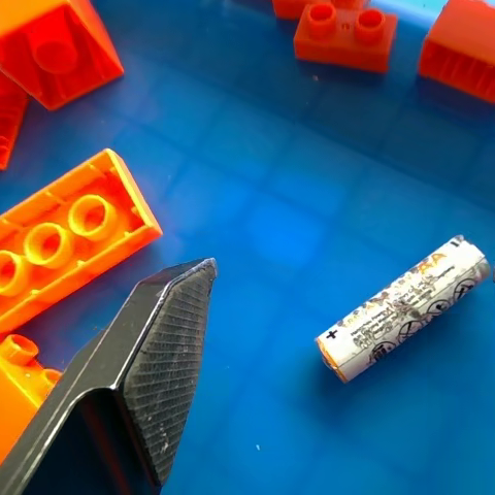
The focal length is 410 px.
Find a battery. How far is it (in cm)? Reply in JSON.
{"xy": [355, 342], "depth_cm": 10.0}
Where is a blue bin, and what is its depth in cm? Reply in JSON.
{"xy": [319, 177], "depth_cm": 12.7}
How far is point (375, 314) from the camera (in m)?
0.102
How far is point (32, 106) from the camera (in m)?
0.144
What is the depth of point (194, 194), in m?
0.129
